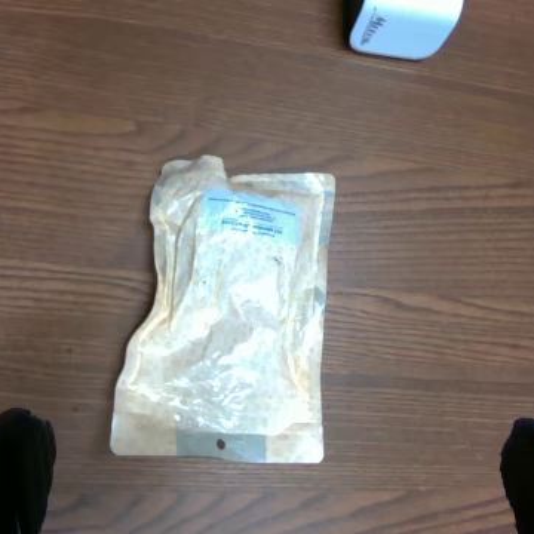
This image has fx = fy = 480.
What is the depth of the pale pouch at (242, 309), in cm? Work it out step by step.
Real size ≈ 13.1 cm
Edges: (152, 304), (323, 314)
Apparent size = √((323 - 152)² + (314 - 304)²) = 171 px
Distance = focal length · real size / apparent size = 480 · 13.1 / 171 = 36.8 cm
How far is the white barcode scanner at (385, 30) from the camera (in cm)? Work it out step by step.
Real size ≈ 9.1 cm
Edges: (347, 30), (451, 30)
Apparent size = 451 - 347 = 104 px
Distance = focal length · real size / apparent size = 480 · 9.1 / 104 = 42.0 cm
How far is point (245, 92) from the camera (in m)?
0.42
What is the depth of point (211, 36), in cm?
41.7
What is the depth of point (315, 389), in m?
0.37
